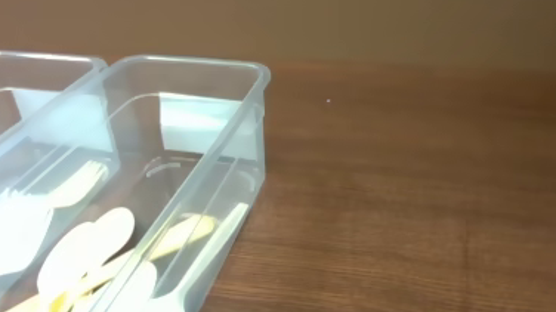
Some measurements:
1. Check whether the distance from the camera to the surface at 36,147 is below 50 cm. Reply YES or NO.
YES
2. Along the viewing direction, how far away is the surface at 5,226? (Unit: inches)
15 in
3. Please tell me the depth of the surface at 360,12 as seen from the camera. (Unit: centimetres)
57 cm
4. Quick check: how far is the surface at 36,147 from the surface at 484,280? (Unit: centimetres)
33 cm
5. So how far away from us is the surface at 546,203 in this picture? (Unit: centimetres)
37 cm
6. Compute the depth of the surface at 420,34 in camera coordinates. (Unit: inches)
23 in
